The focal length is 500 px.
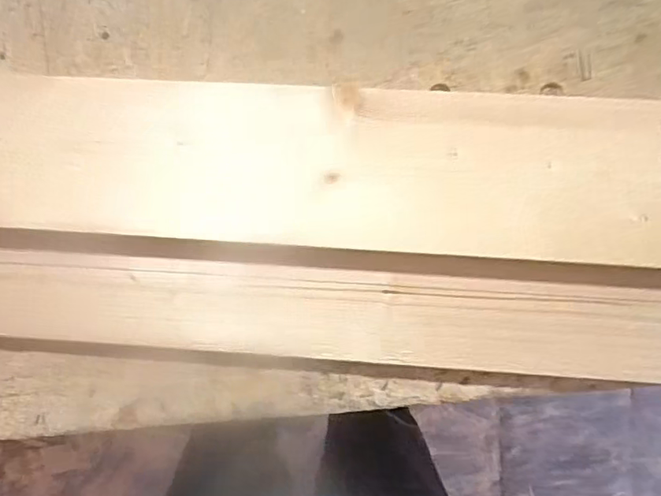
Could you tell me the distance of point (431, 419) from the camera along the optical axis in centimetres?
118.6

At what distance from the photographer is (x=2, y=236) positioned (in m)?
0.386

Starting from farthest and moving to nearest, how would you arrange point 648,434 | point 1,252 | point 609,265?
point 648,434
point 609,265
point 1,252

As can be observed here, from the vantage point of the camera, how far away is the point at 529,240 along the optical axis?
0.408 meters

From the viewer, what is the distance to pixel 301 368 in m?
0.410

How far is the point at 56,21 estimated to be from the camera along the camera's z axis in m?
0.377

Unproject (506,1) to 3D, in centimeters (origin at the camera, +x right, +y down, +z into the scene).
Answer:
(13.0, -19.1, 42.0)

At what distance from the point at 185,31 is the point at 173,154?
105 millimetres

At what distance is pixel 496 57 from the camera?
421mm

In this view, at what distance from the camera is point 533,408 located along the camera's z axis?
4.168 ft

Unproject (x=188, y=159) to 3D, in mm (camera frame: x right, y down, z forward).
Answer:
(-113, -69, 379)

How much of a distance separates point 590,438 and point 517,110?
1.195 metres

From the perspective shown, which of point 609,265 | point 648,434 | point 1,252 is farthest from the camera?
point 648,434

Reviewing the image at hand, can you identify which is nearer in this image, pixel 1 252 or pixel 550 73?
pixel 1 252

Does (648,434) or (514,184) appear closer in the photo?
(514,184)

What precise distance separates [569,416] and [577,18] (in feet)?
3.610

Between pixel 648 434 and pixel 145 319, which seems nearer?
pixel 145 319

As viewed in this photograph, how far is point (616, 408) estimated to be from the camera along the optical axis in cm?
130.9

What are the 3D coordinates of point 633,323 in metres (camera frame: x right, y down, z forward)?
(0.215, 0.056, 0.420)

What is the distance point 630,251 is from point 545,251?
56mm

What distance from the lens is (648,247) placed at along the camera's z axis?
0.410 m

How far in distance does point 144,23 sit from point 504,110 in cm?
28.7

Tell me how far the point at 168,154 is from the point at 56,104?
0.103 m
